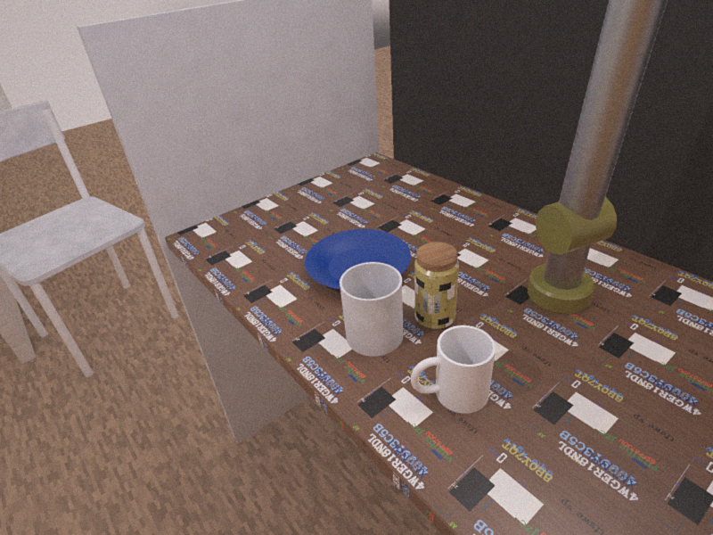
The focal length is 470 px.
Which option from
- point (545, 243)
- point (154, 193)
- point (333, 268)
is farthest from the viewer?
point (154, 193)

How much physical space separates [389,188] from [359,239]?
0.250 meters

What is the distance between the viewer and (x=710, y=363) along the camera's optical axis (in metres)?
0.632

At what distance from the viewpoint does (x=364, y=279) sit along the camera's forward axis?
0.711 meters

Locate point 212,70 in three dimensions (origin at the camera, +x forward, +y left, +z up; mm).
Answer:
(934, 287, 392)

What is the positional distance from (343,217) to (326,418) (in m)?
0.769

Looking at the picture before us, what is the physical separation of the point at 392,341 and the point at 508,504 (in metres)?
0.257

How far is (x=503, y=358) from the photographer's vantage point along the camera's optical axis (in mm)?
666

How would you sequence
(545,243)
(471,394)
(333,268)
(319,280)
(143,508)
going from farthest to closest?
(143,508), (333,268), (319,280), (545,243), (471,394)

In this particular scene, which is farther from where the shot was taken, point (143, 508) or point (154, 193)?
point (143, 508)

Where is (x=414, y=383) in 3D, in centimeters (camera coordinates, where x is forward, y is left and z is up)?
(58.5, -7.3, -14.5)

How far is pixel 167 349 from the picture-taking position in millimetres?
1818

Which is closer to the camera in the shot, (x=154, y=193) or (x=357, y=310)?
(x=357, y=310)

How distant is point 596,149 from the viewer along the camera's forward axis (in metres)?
0.587

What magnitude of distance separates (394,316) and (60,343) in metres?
1.775

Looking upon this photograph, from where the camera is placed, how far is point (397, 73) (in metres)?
1.234

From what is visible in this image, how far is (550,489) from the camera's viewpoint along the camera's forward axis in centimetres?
51.1

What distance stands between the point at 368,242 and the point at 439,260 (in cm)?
28.4

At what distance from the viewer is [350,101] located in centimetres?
118.2

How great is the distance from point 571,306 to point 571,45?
1.624ft

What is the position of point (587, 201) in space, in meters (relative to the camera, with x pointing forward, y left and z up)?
(0.632, -0.312, 0.088)

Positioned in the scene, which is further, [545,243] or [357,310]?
[545,243]

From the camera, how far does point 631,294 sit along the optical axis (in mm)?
755
